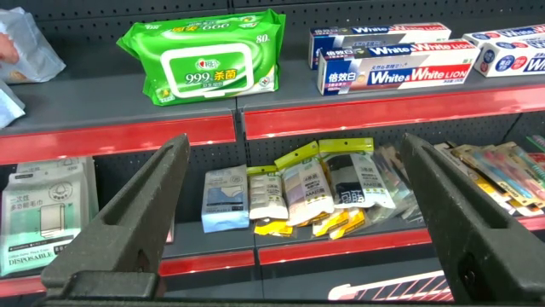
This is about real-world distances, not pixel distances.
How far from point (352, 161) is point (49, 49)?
0.762 meters

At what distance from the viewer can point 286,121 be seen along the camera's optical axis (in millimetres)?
427

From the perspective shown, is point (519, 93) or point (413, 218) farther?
point (413, 218)

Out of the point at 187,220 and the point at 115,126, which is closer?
the point at 115,126

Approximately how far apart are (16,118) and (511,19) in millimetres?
1037

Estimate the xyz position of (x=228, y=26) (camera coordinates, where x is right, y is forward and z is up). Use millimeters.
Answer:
(-59, 373, 172)

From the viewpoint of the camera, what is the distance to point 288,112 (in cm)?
42.4

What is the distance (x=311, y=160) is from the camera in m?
0.856

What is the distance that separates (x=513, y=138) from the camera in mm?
1029

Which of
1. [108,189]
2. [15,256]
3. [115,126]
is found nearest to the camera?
[115,126]

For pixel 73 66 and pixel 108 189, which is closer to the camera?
pixel 73 66

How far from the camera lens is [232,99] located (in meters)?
0.437

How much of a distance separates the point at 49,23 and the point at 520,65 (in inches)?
34.45

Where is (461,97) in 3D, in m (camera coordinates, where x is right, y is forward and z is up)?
(0.308, 0.451, 0.093)

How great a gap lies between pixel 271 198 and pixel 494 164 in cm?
75.7

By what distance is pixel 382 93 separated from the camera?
0.448m

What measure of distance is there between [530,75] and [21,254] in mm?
1089

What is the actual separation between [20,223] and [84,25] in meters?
0.489

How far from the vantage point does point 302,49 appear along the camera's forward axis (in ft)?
1.864

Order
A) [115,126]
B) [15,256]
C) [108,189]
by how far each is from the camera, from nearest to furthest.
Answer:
[115,126] → [15,256] → [108,189]

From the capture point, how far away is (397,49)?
429 mm

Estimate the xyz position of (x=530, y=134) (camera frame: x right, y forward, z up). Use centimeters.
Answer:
(96.2, 103.0, 7.5)

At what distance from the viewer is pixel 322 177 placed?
81.1cm
